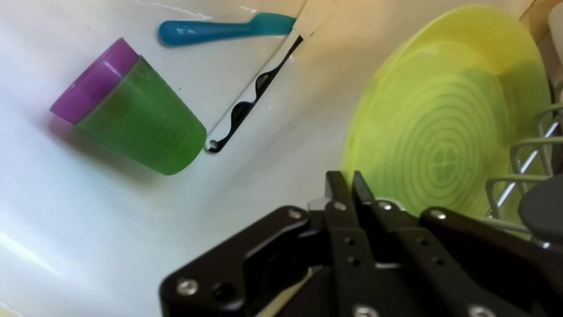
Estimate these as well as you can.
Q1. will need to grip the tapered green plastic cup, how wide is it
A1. 8.2cm

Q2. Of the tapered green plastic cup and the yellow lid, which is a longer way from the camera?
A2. The tapered green plastic cup

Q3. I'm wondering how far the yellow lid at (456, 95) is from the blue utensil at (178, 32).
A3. 24.8cm

